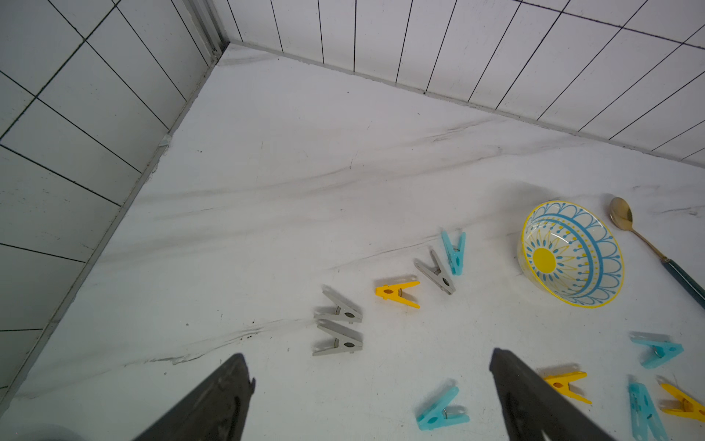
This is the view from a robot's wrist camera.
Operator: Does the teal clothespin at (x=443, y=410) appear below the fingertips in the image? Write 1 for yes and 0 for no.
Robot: 1
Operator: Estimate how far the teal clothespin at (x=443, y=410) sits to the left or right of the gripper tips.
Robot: Right 86mm
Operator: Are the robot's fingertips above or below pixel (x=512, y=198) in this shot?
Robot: Below
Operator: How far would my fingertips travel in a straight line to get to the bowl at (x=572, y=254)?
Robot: 363mm
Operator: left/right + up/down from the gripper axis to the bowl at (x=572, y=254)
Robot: Right 278mm, down 97mm
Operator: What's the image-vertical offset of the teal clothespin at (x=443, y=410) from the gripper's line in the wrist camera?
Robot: Down 203mm
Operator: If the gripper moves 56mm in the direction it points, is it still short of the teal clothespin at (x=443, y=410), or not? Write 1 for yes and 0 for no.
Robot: 1
